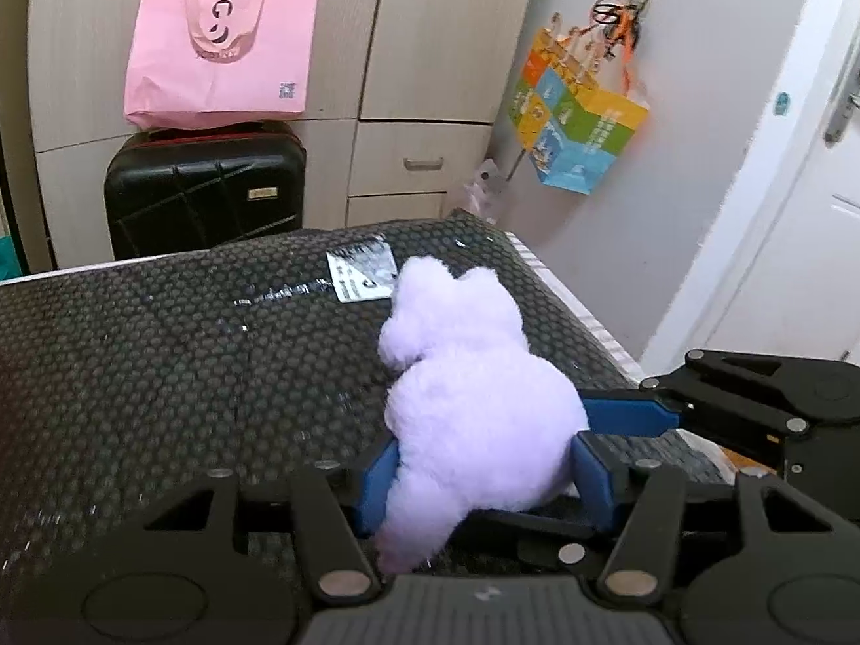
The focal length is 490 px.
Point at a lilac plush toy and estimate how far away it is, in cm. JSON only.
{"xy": [471, 408], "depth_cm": 14.3}
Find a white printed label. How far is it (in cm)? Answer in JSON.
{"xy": [361, 273], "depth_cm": 27.6}
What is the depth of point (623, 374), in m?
0.276
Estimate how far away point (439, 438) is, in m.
0.137
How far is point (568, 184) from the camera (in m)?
0.792
